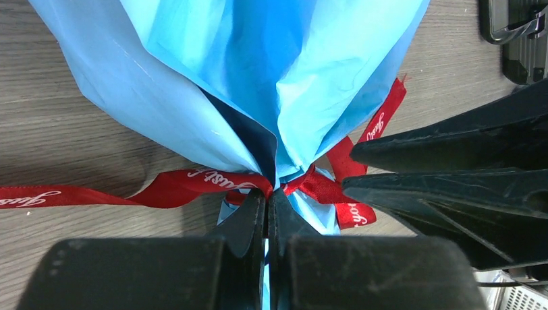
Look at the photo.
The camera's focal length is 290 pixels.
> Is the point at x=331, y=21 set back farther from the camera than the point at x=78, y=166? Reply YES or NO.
NO
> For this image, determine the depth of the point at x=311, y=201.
0.174 metres
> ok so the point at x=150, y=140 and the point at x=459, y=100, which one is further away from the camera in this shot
the point at x=459, y=100
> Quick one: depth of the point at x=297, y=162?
0.133 metres
